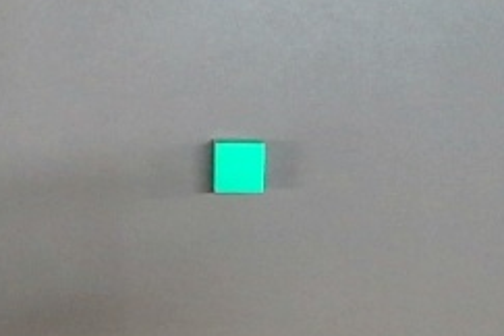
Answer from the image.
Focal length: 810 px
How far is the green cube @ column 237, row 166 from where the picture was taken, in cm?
56.0 centimetres

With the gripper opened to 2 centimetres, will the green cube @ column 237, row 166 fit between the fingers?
no

